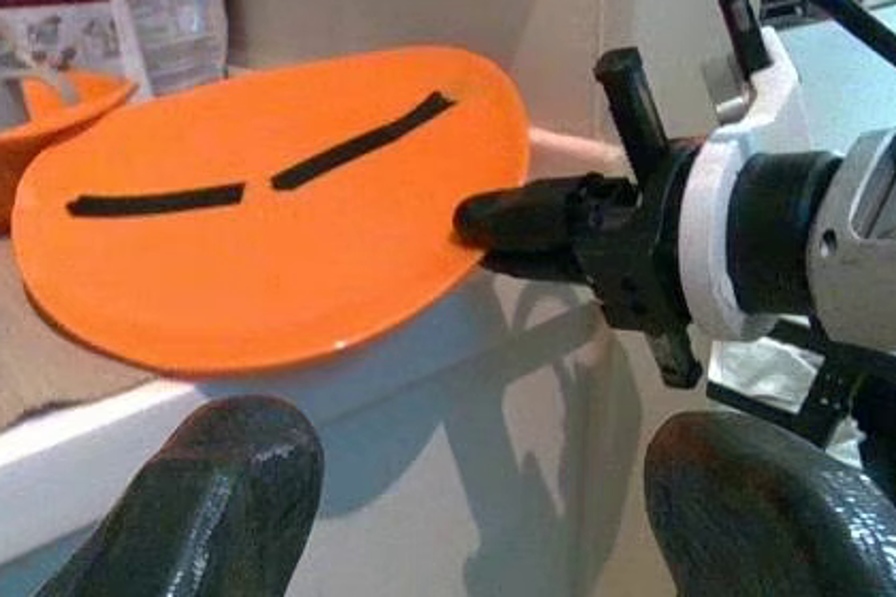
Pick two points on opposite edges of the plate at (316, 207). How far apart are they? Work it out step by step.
True span ≈ 20.2 cm
Endpoints: (27, 280), (526, 156)
Span in the image = √((526 − 27)² + (280 − 156)²) = 514 px
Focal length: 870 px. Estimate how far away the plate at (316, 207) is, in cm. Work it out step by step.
Distance = focal length × true span ÷ span in the image = 870 × 20.2 ÷ 514 = 34.2 cm
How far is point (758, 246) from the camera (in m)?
0.24
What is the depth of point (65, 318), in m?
0.32
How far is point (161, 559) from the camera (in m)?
0.07
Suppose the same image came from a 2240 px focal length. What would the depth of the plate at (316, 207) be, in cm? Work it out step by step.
Distance = focal length × true span ÷ span in the image = 2240 × 20.2 ÷ 514 = 88.0 cm
